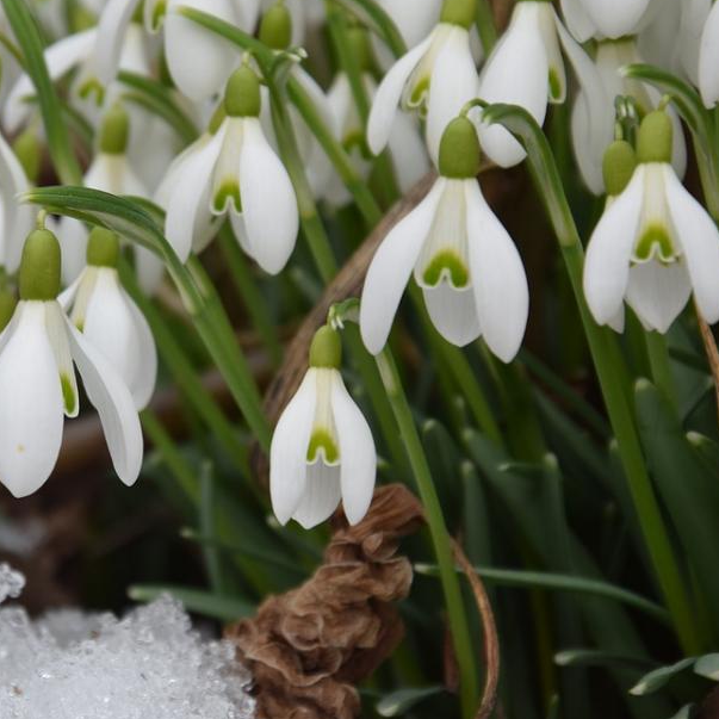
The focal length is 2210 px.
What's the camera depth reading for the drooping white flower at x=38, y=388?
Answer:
10.1 in
